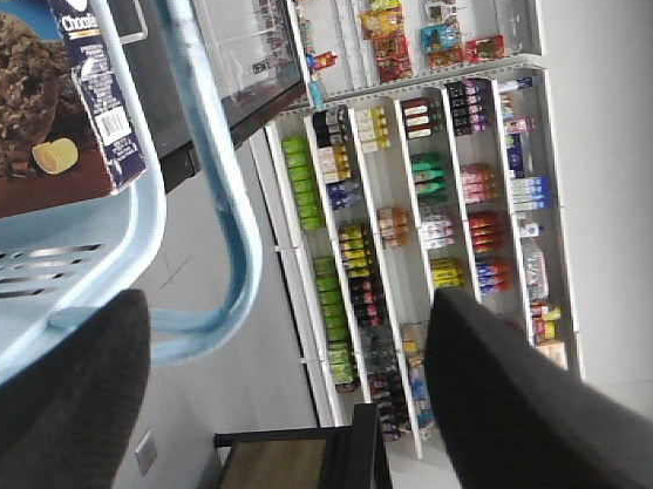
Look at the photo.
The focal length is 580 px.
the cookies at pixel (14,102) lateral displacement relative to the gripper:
133 mm left
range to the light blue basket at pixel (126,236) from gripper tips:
220 mm
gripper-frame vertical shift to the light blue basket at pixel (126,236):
73 mm down
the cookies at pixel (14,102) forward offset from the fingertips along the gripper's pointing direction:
180 mm
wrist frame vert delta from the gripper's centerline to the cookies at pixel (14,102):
4 mm up
